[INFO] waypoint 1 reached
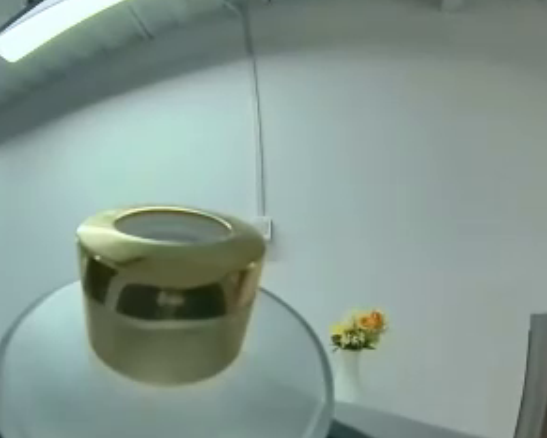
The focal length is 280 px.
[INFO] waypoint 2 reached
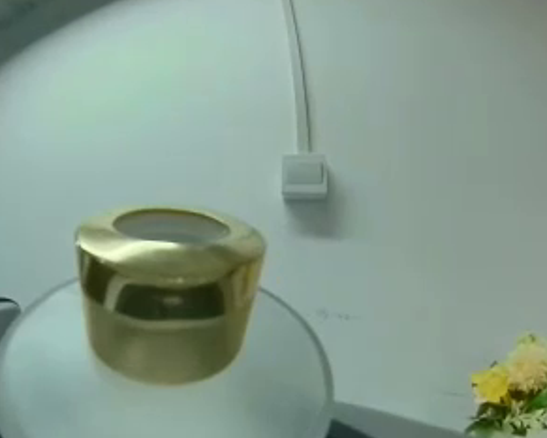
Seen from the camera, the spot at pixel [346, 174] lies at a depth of 0.6 m.
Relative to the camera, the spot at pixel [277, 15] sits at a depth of 0.7 m.
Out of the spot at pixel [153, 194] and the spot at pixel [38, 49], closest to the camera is the spot at pixel [153, 194].
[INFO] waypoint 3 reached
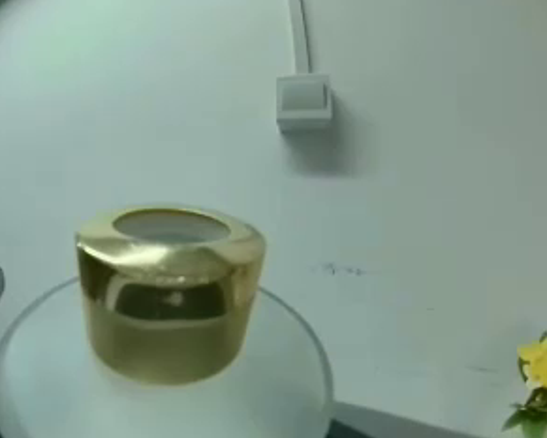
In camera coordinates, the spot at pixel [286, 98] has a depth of 0.5 m.
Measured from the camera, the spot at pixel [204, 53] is 0.5 m away.
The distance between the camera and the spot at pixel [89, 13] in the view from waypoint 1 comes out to 0.9 m.
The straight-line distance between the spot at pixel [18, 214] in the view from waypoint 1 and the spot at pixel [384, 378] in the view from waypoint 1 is 2.0 m.
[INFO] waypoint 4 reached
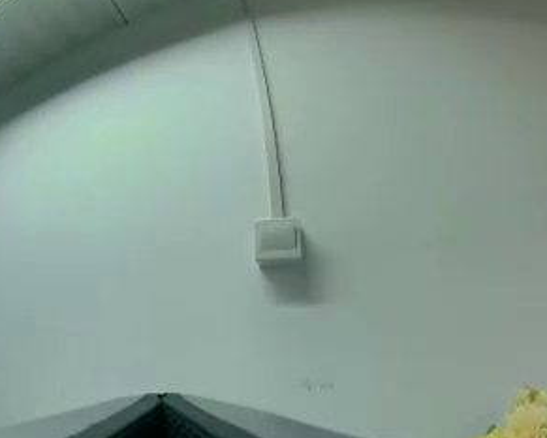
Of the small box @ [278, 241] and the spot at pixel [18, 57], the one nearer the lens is the small box @ [278, 241].
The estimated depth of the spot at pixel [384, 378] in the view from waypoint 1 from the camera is 0.9 m.
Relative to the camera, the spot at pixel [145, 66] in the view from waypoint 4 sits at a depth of 0.9 m.
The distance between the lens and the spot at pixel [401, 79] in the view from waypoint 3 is 0.5 m.
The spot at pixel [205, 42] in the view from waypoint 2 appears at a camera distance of 0.7 m.
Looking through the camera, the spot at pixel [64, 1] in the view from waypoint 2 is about 0.9 m away.
